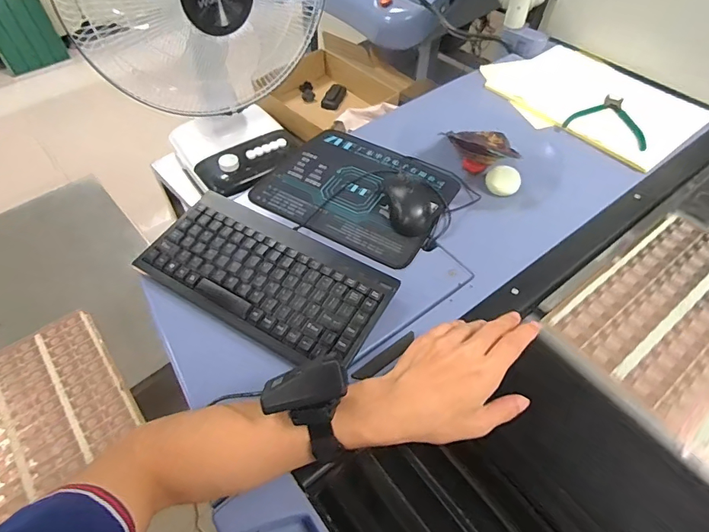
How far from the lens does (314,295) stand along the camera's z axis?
1.594 feet

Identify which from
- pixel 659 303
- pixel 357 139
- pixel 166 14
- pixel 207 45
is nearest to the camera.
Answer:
pixel 659 303

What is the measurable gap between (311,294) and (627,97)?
68.3 cm

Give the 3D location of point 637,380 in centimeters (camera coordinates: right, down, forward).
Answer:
(29.8, 12.1, 46.5)

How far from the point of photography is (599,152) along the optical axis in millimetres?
695

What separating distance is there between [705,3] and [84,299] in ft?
4.175

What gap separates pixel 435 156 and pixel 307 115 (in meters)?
0.589

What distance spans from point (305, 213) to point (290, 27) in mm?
491

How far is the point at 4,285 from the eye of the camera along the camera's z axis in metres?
0.857

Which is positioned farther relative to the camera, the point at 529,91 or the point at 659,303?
the point at 529,91

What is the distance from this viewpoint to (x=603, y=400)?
0.438 metres

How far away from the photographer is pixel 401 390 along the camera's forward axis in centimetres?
35.8

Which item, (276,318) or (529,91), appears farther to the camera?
(529,91)

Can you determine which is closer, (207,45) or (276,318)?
(276,318)

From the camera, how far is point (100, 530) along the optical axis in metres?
0.286

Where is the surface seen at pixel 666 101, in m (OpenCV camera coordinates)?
(0.545, -0.287, 0.775)

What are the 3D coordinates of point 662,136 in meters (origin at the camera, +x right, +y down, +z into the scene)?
(0.489, -0.206, 0.706)

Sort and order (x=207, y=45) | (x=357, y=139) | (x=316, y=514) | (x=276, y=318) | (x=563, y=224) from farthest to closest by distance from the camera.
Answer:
1. (x=207, y=45)
2. (x=357, y=139)
3. (x=563, y=224)
4. (x=276, y=318)
5. (x=316, y=514)

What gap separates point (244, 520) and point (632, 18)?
0.978m

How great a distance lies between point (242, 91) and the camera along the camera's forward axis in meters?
0.942

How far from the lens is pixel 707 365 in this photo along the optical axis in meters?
0.478

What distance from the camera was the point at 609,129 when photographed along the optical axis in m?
0.711

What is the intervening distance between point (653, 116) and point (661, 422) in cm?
53.8
